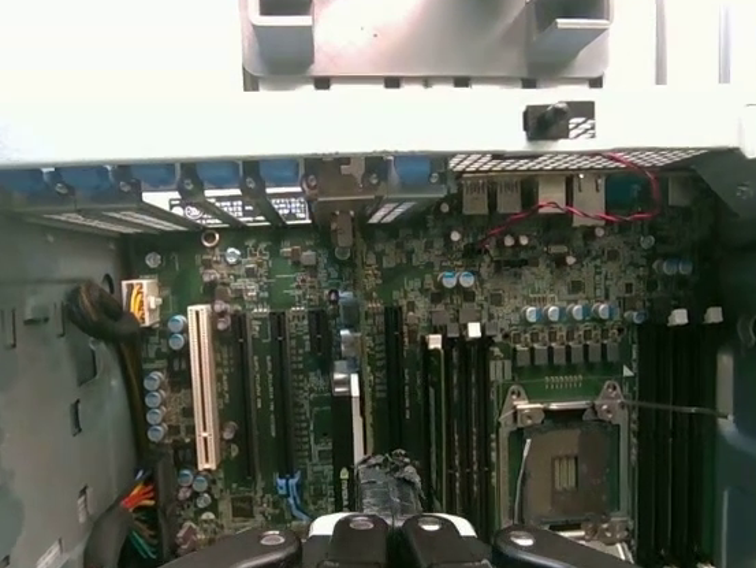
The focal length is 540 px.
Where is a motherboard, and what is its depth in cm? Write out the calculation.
Position in the image: (457, 338)
Edges: (145, 374), (641, 359)
Apparent size = sqrt((641 - 145)^2 + (374 - 359)^2) = 496 px
Physical size: about 27.4 cm
Depth = focal length * physical size / apparent size = 540 * 27.4 / 496 = 29.8 cm
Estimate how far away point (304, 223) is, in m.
0.285
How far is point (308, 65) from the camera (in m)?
0.297
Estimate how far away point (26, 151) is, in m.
0.135
